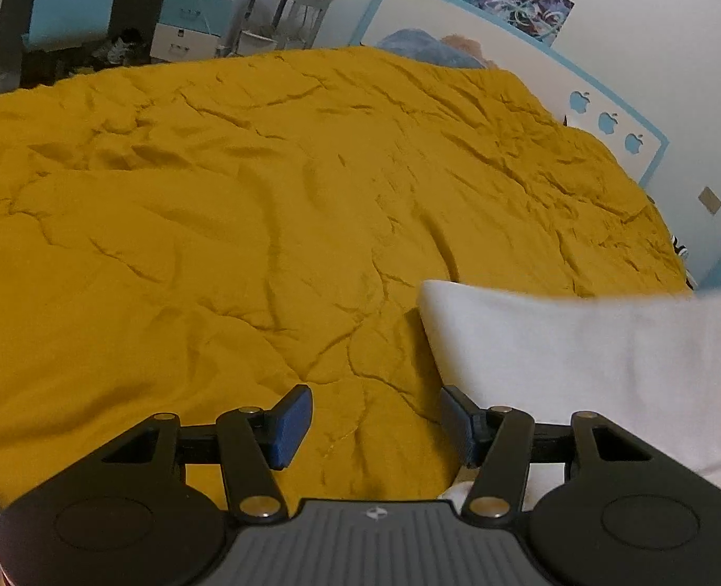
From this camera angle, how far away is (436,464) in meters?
0.24

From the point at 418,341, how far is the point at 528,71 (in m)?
1.67

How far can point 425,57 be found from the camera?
3.837ft

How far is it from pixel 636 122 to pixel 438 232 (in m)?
1.67

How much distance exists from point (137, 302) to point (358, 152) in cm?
44.9

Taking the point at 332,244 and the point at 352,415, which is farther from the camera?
the point at 332,244

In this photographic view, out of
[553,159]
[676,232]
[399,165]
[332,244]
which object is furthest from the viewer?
[676,232]

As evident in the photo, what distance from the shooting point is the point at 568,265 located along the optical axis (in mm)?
611

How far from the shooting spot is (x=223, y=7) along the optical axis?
1294mm

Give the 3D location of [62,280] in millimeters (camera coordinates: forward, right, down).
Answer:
(212, -206, -10)

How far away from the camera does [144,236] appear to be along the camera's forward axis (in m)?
0.28

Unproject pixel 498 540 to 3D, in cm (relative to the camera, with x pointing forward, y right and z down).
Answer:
(5.1, 2.2, 4.0)

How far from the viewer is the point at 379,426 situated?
25.0 centimetres

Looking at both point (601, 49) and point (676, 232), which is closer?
point (601, 49)

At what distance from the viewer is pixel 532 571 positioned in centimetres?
4.4

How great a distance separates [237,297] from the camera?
0.918 feet

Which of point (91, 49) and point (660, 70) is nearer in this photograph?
point (660, 70)

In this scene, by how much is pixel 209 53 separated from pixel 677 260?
6.920 feet

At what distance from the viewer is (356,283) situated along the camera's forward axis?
0.35 m

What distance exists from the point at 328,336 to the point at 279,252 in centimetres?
9.4

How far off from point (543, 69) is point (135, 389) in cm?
187.3

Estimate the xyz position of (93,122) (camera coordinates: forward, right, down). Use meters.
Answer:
(0.348, -0.314, -0.201)

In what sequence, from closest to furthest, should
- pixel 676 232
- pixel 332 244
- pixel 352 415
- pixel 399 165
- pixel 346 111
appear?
pixel 352 415, pixel 332 244, pixel 399 165, pixel 346 111, pixel 676 232
